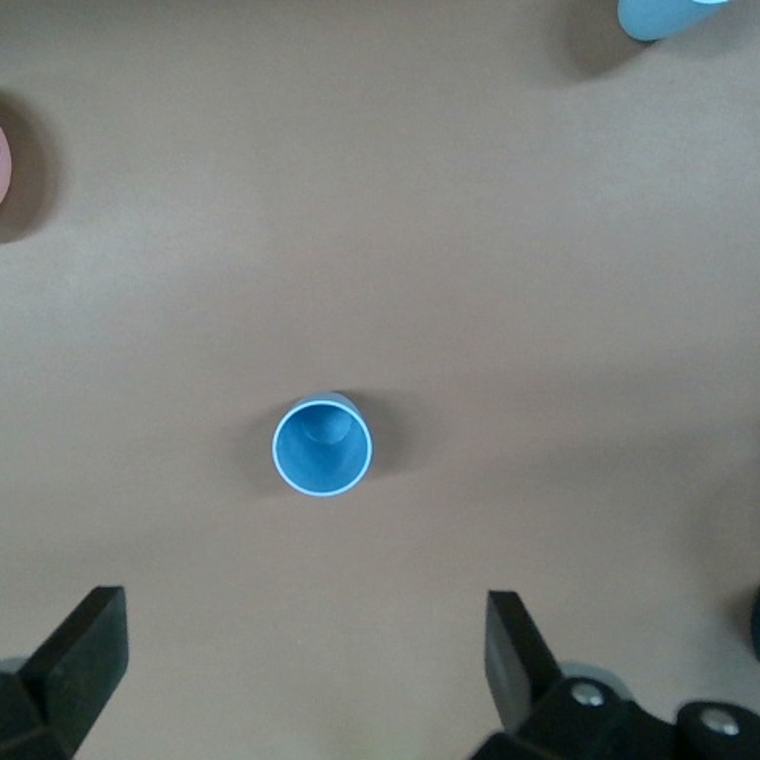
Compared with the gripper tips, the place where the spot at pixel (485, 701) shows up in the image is lower.
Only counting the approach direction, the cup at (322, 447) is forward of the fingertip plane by 41.4 cm.
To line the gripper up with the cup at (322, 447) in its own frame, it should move 1.4 cm to the left and 5.0 cm down.
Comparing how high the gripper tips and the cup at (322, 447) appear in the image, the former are lower.
